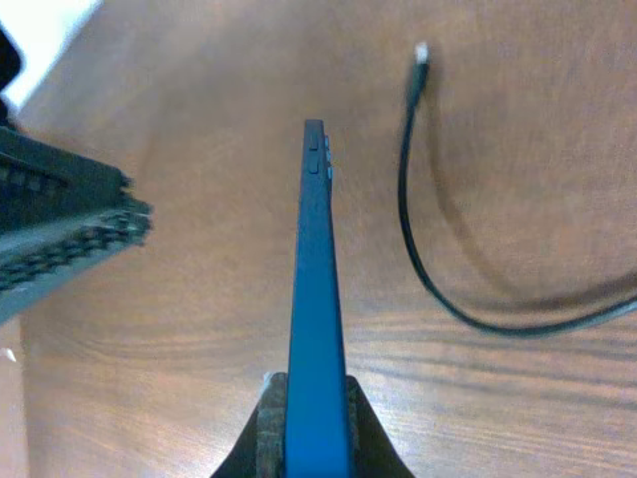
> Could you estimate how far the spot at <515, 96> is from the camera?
~0.193 meters
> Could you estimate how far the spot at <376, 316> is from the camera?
~0.246 meters
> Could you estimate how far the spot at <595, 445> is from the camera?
~0.173 meters
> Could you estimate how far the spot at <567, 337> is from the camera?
~0.179 meters
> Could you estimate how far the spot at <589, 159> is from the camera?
~0.173 meters
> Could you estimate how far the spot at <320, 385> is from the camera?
~0.067 meters
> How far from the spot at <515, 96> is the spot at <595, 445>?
~0.152 meters
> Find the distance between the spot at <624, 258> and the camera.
~0.166 meters
